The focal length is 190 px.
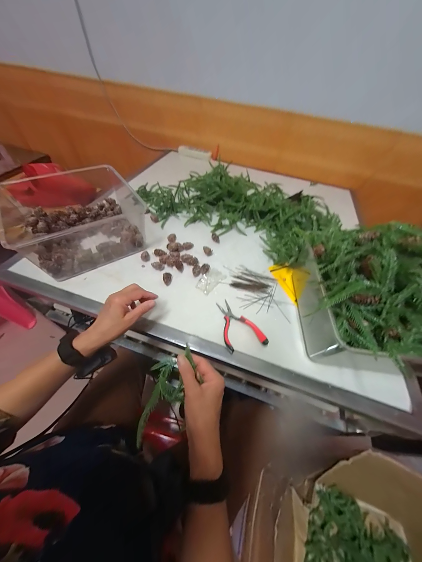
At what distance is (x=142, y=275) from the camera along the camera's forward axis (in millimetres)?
534

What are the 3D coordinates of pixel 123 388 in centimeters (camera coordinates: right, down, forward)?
(-24.6, 30.2, 52.8)

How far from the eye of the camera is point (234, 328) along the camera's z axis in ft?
1.50

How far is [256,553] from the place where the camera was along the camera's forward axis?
1.665 feet

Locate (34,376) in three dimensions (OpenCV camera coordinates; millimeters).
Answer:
(-282, 153, 300)

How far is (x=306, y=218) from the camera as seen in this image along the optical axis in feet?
2.16

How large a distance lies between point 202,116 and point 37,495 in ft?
4.39

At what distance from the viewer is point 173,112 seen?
985 millimetres

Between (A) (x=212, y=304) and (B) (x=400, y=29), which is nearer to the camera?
(A) (x=212, y=304)

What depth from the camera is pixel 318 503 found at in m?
0.79

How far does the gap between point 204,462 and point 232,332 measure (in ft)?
0.80

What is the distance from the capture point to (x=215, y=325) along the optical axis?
0.45 meters

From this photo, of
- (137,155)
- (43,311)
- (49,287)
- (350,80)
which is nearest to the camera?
(49,287)

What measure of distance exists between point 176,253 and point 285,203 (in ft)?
1.47

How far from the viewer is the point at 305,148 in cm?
97.1

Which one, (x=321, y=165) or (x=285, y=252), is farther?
(x=321, y=165)

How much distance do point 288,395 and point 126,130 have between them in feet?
5.31

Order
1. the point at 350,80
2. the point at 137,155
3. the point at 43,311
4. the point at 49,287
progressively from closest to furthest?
the point at 49,287, the point at 43,311, the point at 350,80, the point at 137,155

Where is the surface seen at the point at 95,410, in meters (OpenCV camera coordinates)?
(-0.296, 0.330, 0.479)

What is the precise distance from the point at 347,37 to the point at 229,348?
1.16m

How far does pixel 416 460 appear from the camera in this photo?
0.87 m

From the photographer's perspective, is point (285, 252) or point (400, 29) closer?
point (285, 252)

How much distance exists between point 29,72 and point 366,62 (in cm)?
163.0
